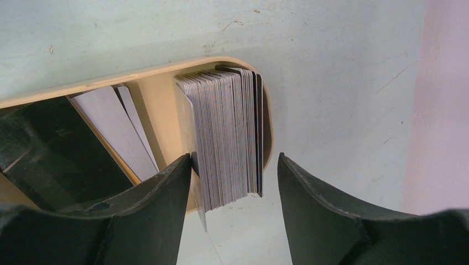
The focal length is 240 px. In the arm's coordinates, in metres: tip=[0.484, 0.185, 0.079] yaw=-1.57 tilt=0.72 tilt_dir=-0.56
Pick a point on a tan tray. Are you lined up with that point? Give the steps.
Tan tray: at (149, 83)
Where the gripper would land if lowered vertically: (234, 159)
Error right in the image: about -0.040 m
Error up in the image: about 0.043 m
Image right, in the arm's axes = (cos(yaw), sin(yaw)) = (cos(-1.57), sin(-1.57)) = (0.001, -1.000)
Image up, in the arm's axes = (-sin(yaw), cos(yaw)) = (1.000, 0.001)
Move = error right * image right + error up * image up = -0.040 * (0.001, -1.000) + 0.043 * (1.000, 0.001) = (0.043, 0.040) m
Target = tip + move = (0.484, 0.185) + (0.043, 0.040) = (0.527, 0.225) m
Length of the move = sqrt(0.043^2 + 0.040^2) = 0.059 m
Lined up (within 0.02 m)? 0.059 >= 0.02, so no
